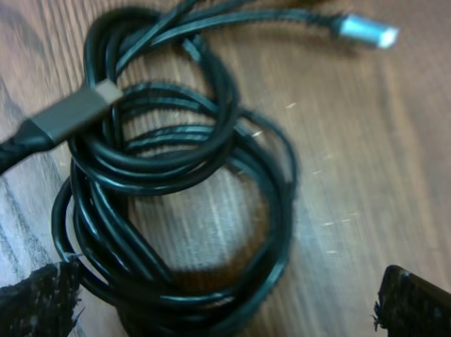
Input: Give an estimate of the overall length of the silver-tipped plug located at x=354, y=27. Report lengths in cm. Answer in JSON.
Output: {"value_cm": 3.2}
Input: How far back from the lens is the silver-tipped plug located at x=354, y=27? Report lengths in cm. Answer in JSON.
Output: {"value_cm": 14.5}
